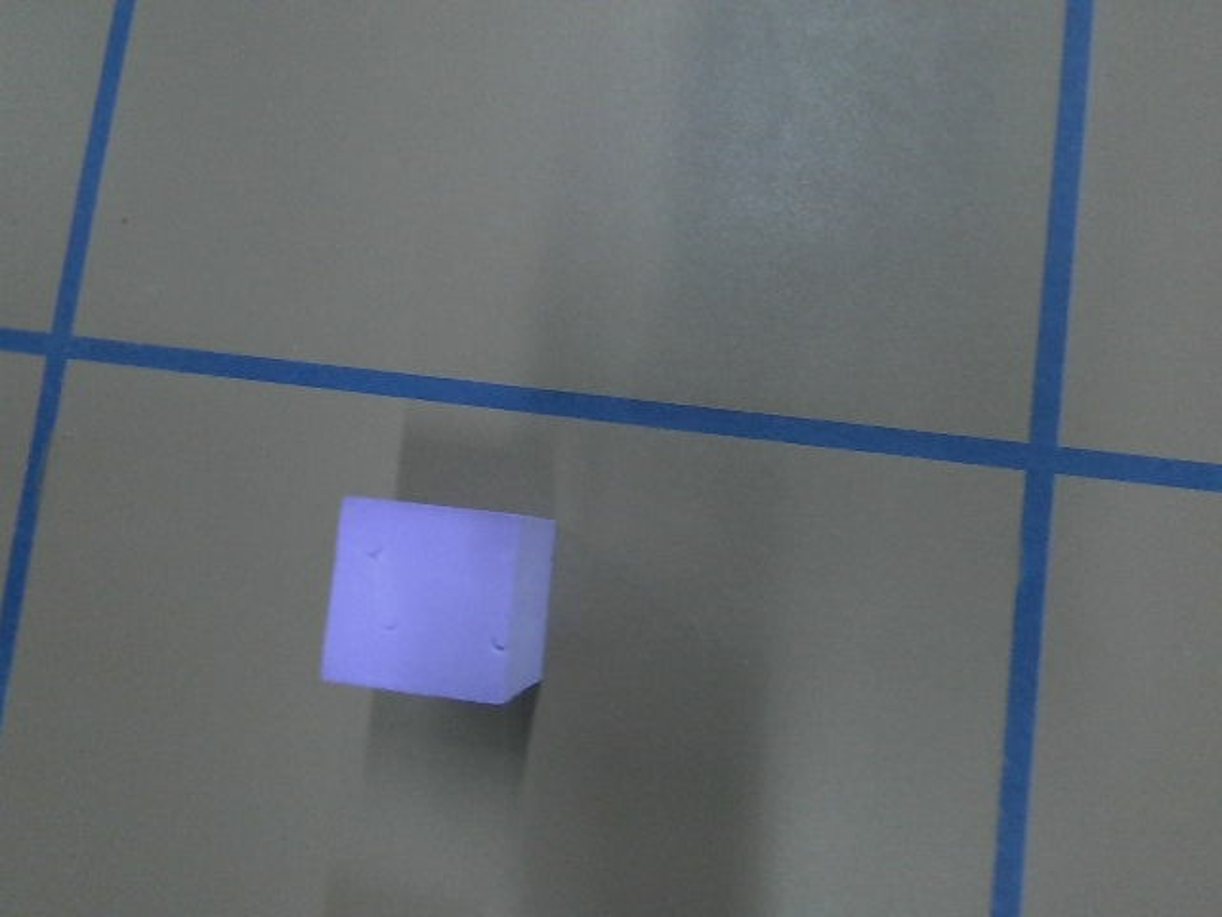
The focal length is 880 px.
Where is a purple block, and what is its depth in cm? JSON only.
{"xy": [438, 602], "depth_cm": 28.4}
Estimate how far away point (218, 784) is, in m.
0.350
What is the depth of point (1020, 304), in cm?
32.9
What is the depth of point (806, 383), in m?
0.336
